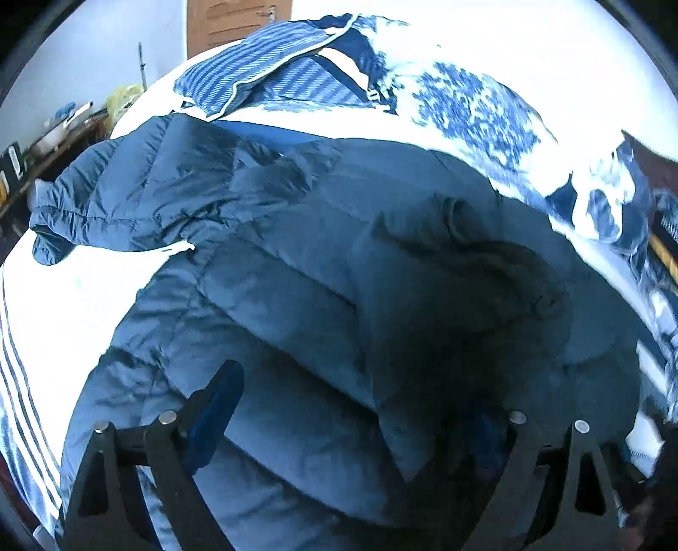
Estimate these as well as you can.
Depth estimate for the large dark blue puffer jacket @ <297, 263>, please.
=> 0.182 metres
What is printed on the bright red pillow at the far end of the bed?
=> No red pillow; the one there is blue striped
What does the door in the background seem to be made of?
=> Brown wood
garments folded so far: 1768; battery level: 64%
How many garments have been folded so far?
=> 1768 garments
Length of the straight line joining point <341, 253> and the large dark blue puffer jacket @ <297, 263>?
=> 0.034 metres
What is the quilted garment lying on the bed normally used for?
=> Keeping someone warm outdoors
